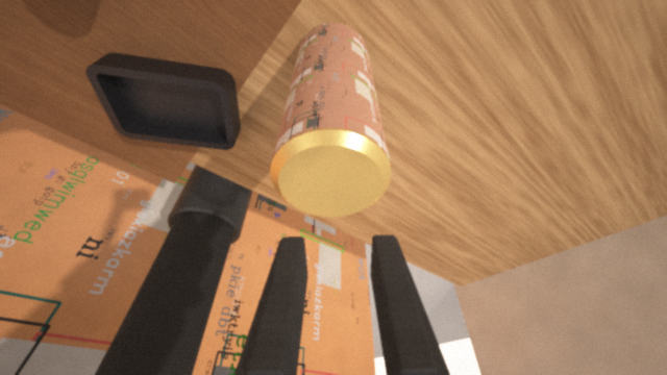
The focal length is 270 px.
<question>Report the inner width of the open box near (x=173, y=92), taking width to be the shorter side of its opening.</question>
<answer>2.1 in.</answer>
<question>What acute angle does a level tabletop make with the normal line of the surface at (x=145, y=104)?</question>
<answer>90°.</answer>
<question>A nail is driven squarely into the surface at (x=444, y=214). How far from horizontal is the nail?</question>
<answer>90°.</answer>
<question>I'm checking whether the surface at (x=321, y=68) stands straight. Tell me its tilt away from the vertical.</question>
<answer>0°.</answer>
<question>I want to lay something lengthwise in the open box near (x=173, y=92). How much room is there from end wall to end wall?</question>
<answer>3.4 in.</answer>
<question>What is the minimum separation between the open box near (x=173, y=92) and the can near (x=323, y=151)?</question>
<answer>2.2 in.</answer>
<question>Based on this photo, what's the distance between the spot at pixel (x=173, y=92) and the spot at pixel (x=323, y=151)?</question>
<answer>7.3 in.</answer>
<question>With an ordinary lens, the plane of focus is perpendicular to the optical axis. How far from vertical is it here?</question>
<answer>43°.</answer>
